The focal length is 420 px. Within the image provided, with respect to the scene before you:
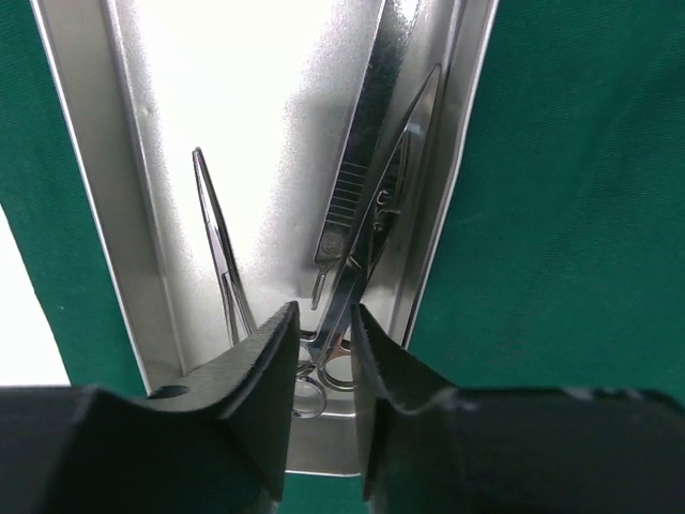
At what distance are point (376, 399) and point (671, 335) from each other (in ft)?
0.51

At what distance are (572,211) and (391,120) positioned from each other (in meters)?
0.07

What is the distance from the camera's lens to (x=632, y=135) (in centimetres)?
11.8

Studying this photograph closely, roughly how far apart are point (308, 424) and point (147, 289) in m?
0.10

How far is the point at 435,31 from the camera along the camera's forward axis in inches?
4.11

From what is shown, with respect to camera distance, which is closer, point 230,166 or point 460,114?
point 460,114

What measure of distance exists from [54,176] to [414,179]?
0.11 meters

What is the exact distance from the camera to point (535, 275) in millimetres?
148

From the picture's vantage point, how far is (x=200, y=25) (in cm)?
10.5

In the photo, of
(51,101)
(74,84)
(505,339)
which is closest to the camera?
(74,84)

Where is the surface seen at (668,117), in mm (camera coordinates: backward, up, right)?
(-115, 40, 90)

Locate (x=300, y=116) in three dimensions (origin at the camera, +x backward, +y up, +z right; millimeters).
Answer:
(-118, 41, -11)

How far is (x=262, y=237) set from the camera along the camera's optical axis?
0.468 ft

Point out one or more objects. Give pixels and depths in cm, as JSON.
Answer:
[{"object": "tray", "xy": [257, 96], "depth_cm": 11.5}]

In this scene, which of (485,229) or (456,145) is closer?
(456,145)

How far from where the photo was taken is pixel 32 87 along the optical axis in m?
0.11

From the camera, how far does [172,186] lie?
5.21 inches

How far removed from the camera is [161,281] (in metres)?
0.15
